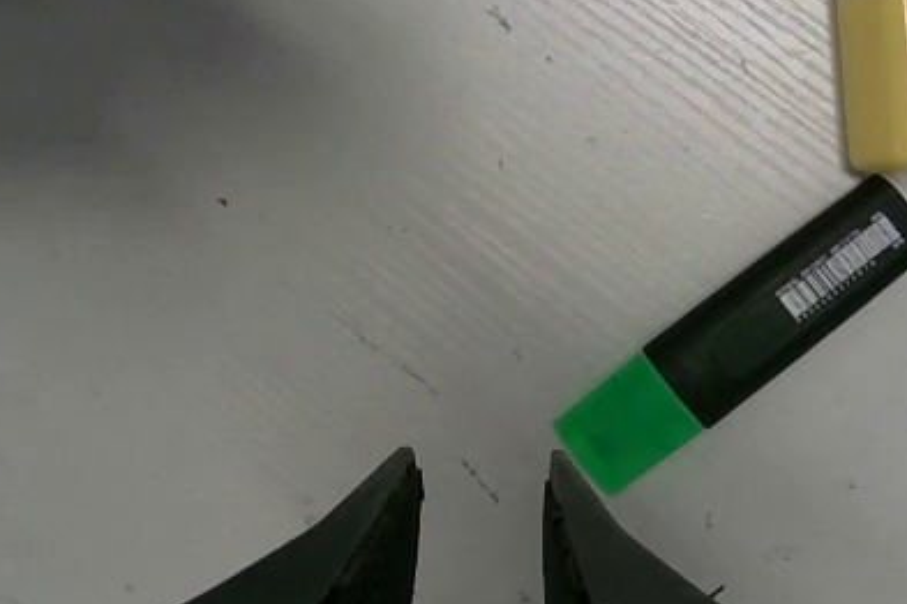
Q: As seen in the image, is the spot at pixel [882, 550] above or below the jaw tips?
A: below
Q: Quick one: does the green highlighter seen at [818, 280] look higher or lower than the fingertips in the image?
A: higher
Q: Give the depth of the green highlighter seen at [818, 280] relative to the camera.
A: 22.3 cm
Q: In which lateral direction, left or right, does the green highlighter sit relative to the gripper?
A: right
